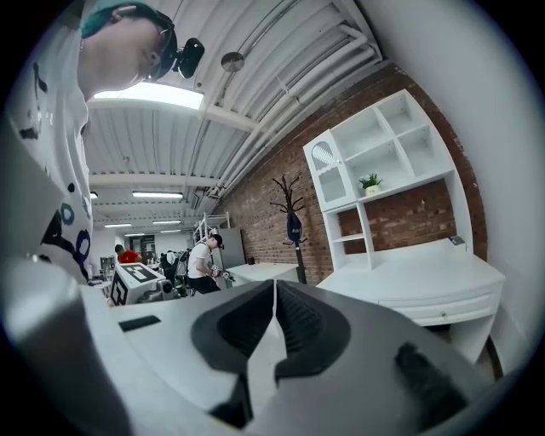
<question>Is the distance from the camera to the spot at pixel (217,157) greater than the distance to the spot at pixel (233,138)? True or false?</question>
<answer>True.</answer>
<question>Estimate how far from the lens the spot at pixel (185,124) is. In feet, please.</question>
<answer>Approx. 4.9ft.</answer>
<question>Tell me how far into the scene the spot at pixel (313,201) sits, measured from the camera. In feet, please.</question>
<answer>Approx. 4.8ft.</answer>
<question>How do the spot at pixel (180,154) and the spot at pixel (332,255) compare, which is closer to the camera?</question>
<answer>The spot at pixel (332,255).</answer>
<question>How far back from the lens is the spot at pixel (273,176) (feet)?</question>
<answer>Approx. 6.5ft.</answer>
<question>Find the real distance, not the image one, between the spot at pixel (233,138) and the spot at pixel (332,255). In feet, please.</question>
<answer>Approx. 7.8ft.</answer>
